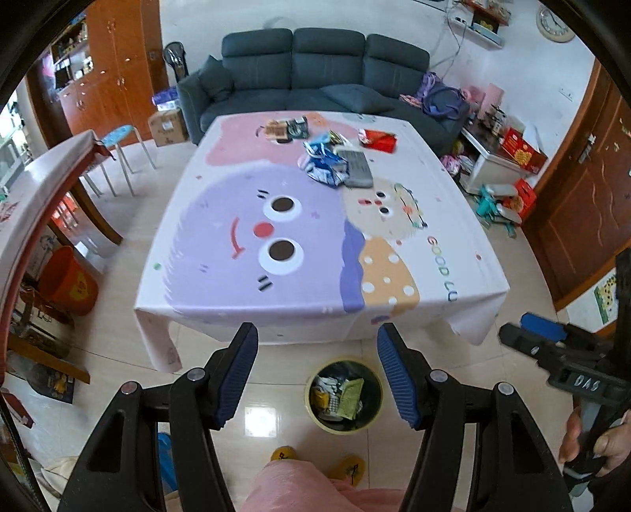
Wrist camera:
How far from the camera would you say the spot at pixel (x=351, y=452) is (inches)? 27.6
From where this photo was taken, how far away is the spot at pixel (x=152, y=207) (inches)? 50.5
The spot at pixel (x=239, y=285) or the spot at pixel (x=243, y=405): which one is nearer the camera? spot at pixel (x=239, y=285)
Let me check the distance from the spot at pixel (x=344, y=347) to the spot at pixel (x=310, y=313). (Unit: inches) 26.6
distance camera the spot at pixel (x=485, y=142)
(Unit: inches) 51.6
